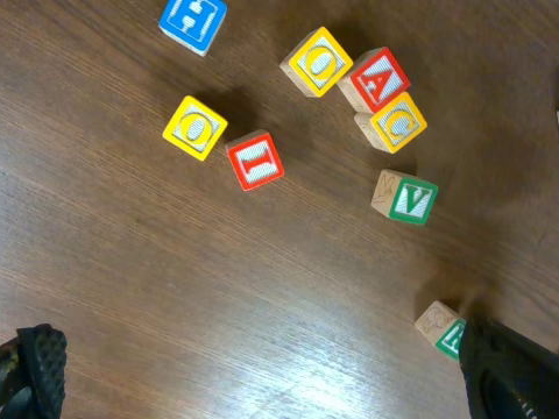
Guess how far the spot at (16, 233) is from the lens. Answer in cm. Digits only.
25.9

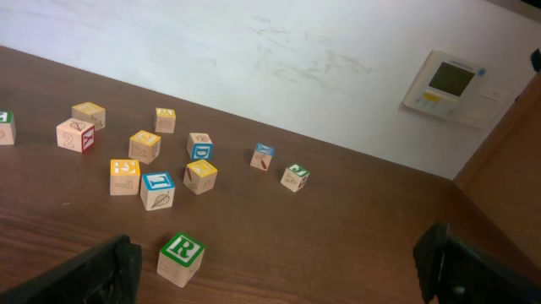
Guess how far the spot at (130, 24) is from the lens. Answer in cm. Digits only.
53.1

